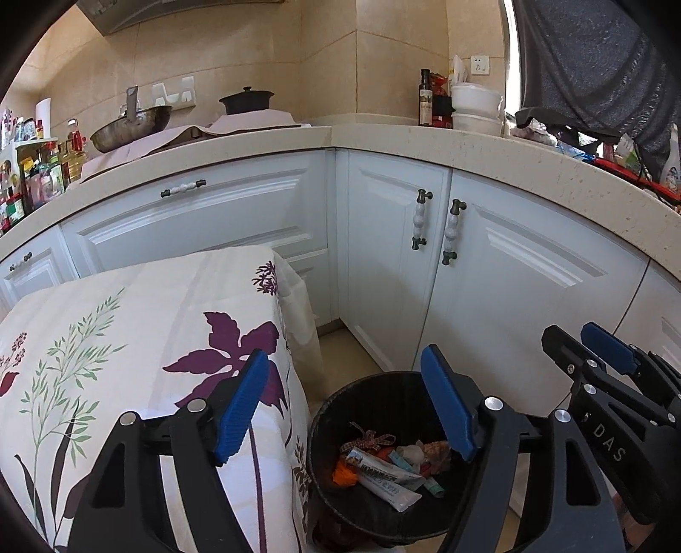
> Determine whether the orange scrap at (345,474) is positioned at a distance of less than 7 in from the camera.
No
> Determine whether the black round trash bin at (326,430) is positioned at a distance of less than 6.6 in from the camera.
No
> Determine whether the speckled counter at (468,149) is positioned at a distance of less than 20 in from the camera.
Yes
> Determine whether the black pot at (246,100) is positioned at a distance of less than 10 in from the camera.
No
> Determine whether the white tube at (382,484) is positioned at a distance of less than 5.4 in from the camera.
No
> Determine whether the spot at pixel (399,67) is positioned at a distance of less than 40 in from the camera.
Yes
